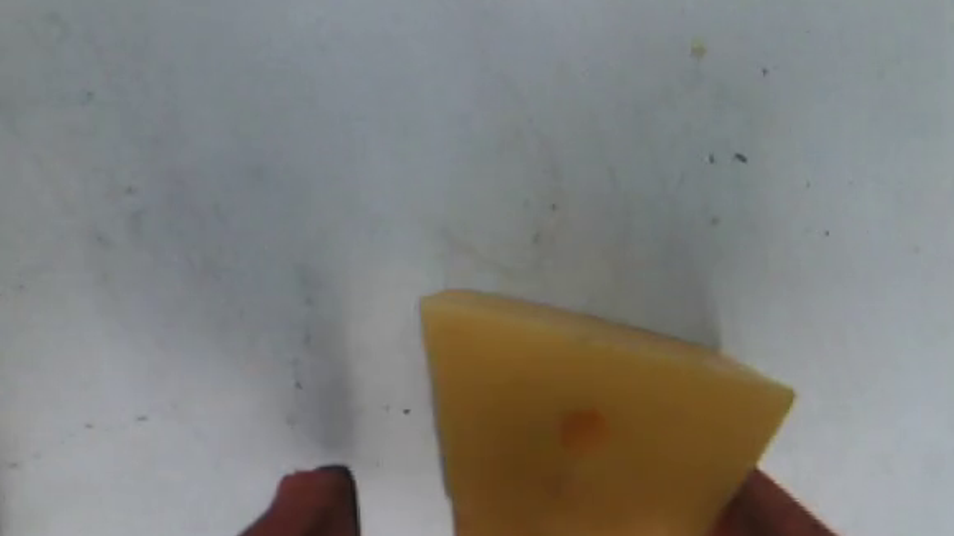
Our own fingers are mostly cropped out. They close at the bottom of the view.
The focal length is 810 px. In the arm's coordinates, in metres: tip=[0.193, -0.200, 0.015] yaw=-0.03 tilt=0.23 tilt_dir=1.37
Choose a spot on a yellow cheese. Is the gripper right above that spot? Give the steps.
Yellow cheese: pixel (601, 439)
Where the gripper would land: (535, 527)
Gap right in the image ≈ 0.009 m
Gap up in the image ≈ 0.016 m
Image right, in the arm's axes = (cos(yaw), sin(yaw)) = (cos(-0.03), sin(-0.03)) = (1.000, -0.030)
Image up, in the arm's axes = (-sin(yaw), cos(yaw)) = (0.030, 1.000)
Move = gap right × image right + gap up × image up = 0.009 × (1.000, -0.030) + 0.016 × (0.030, 1.000) = (0.009, 0.016) m
Target = tip + move = (0.193, -0.200) + (0.009, 0.016) = (0.202, -0.184) m
Length of the move = √(0.009² + 0.016²) = 0.018 m
Lined up (within 0.02 m)? 0.018 < 0.02, so yes
